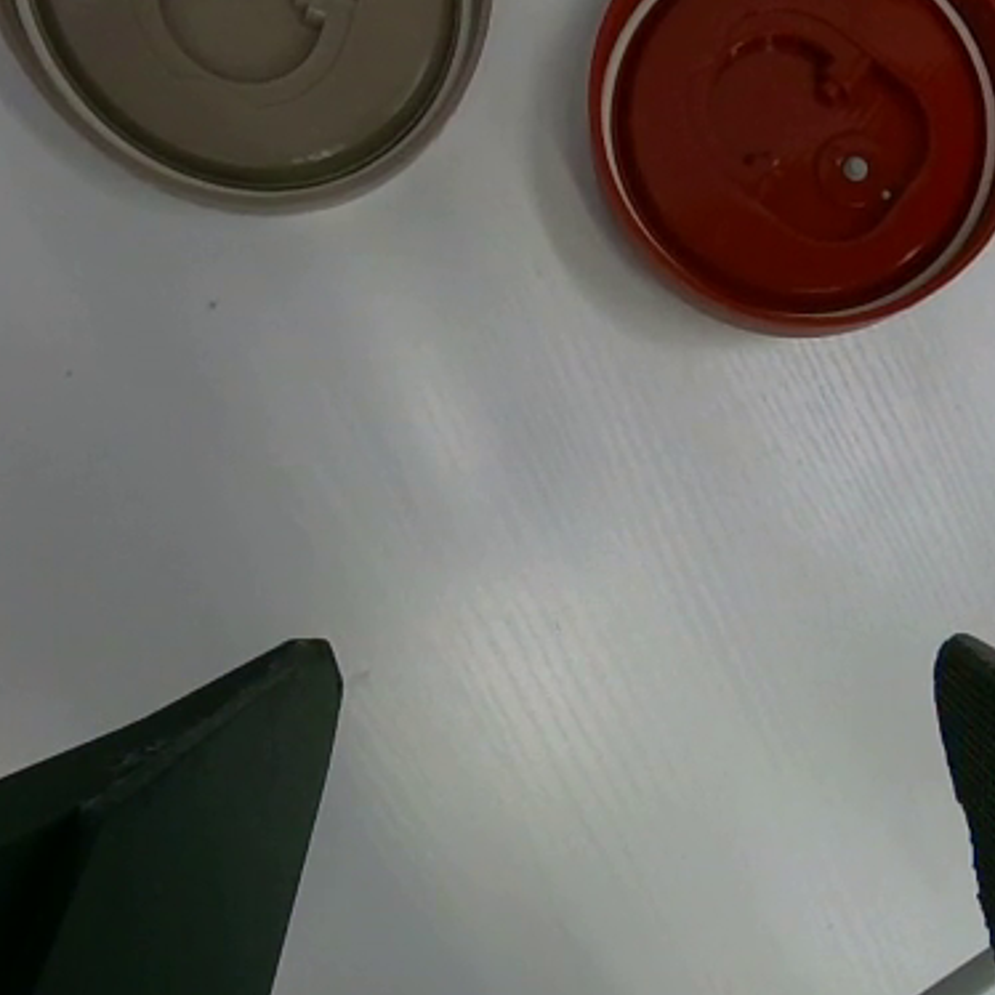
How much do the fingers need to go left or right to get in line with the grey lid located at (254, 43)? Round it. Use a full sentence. To be in line with the grey lid located at (254, 43), the fingertips should slide 9 centimeters left.
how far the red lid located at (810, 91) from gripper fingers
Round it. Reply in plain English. Distance from the fingertips to the red lid located at (810, 91): 20 centimeters.
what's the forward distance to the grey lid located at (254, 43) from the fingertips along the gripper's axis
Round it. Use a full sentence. The forward offset of the grey lid located at (254, 43) from the gripper's fingertips along the gripper's axis is 17 centimeters.
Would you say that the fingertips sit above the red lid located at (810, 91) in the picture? No.
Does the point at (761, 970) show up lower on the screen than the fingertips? Yes.
